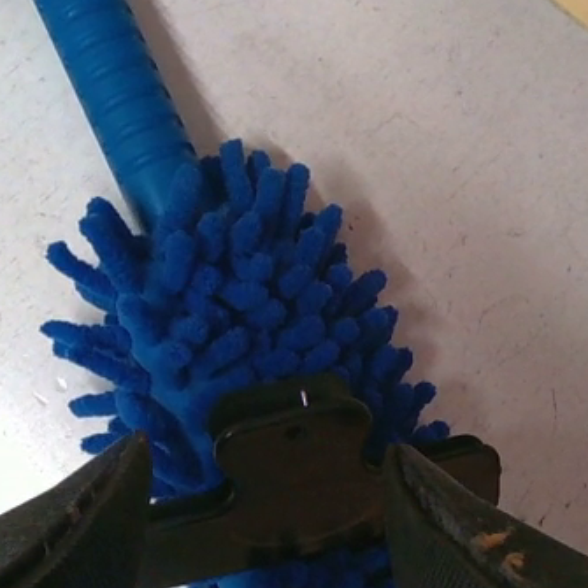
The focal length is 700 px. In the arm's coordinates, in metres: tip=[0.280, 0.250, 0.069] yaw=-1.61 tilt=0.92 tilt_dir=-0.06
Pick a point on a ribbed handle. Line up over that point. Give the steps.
Ribbed handle: at (109, 85)
Going straight down, the gripper lands at: (265, 450)
Offset right in the image ≈ -0.043 m
Offset up in the image ≈ 0.095 m
Image right, in the arm's axes = (cos(yaw), sin(yaw)) = (cos(-1.61), sin(-1.61)) = (-0.039, -0.999)
Image up, in the arm's axes = (-sin(yaw), cos(yaw)) = (0.999, -0.039)
Move = offset right × image right + offset up × image up = -0.043 × (-0.039, -0.999) + 0.095 × (0.999, -0.039) = (0.097, 0.039) m
New position = tip + move = (0.280, 0.250) + (0.097, 0.039) = (0.377, 0.289) m
Length of the move = √(0.097² + 0.039²) = 0.105 m
Lined up before the move (within 0.02 m)? 0.105 ≥ 0.02, so no
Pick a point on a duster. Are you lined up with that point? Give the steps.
Duster: at (241, 313)
Going straight down, the gripper lands at: (265, 450)
Offset right in the image ≈ -0.006 m
Offset up in the image ≈ 0.034 m
Image right, in the arm's axes = (cos(yaw), sin(yaw)) = (cos(-1.61), sin(-1.61)) = (-0.039, -0.999)
Image up, in the arm's axes = (-sin(yaw), cos(yaw)) = (0.999, -0.039)
Move = offset right × image right + offset up × image up = -0.006 × (-0.039, -0.999) + 0.034 × (0.999, -0.039) = (0.034, 0.005) m
New position = tip + move = (0.280, 0.250) + (0.034, 0.005) = (0.314, 0.255) m
Length of the move = √(0.034² + 0.005²) = 0.034 m
Lined up (within 0.02 m)? 0.034 ≥ 0.02, so no
